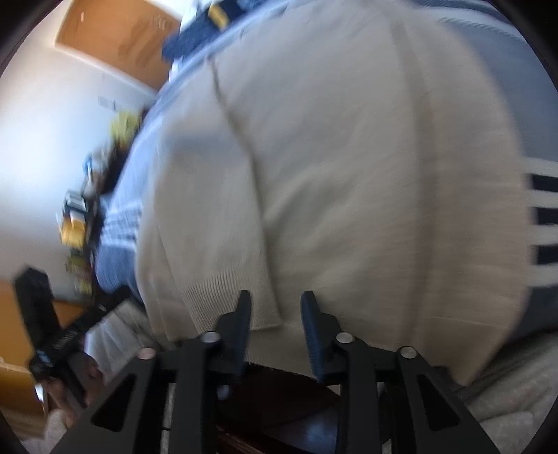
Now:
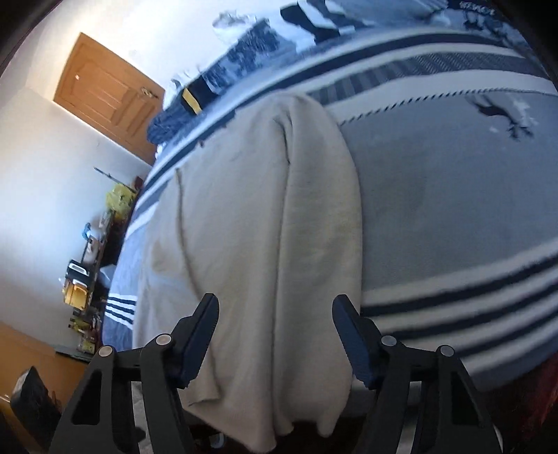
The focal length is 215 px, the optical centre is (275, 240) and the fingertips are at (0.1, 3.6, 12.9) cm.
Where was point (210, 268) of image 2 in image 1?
[268, 114]
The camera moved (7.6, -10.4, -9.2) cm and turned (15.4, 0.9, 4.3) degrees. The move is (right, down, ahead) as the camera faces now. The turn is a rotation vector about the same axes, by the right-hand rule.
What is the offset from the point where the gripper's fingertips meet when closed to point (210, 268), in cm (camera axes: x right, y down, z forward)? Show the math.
Same point in image 1: (268, 114)
Lens distortion: too large to triangulate
Depth ≈ 28.9 cm
Right of the camera ≈ -9.1 cm
Down from the camera ≈ 4.0 cm
Offset = (right, down, depth) - fingertips = (-9.1, 4.0, 28.9) - (0.1, 3.6, 12.9) = (-9.2, 0.4, 16.0) cm
Would closing now pinch that exact spot? no
